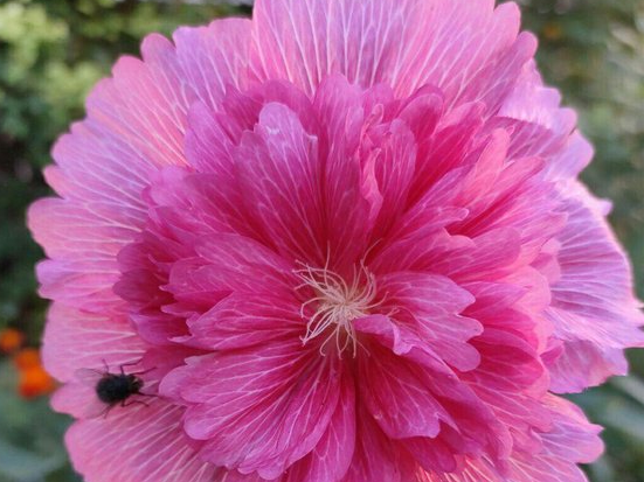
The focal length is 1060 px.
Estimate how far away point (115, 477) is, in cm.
14.1
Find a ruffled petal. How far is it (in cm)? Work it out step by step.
Pixel: (385, 30)
Edge pixels: (254, 9), (532, 51)
Span in pixels = √((532 − 254)² + (51 − 9)²) = 281 px
True span ≈ 3.7 cm
Distance = focal length × true span ÷ span in pixels = 1060 × 3.7 ÷ 281 = 14.0 cm
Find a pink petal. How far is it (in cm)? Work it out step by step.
Pixel: (591, 301)
Edge pixels: (584, 189), (596, 383)
Span in pixels = √((596 − 584)² + (383 − 189)²) = 194 px
True span ≈ 2.6 cm
Distance = focal length × true span ÷ span in pixels = 1060 × 2.6 ÷ 194 = 14.2 cm
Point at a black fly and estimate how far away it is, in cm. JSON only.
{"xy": [116, 388], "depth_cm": 13.4}
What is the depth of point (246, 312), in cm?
12.9
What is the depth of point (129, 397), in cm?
13.7
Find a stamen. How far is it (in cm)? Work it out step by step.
Pixel: (336, 305)
Edge pixels: (327, 259), (339, 356)
Span in pixels = √((339 − 327)² + (356 − 259)²) = 98 px
True span ≈ 1.3 cm
Distance = focal length × true span ÷ span in pixels = 1060 × 1.3 ÷ 98 = 14.1 cm
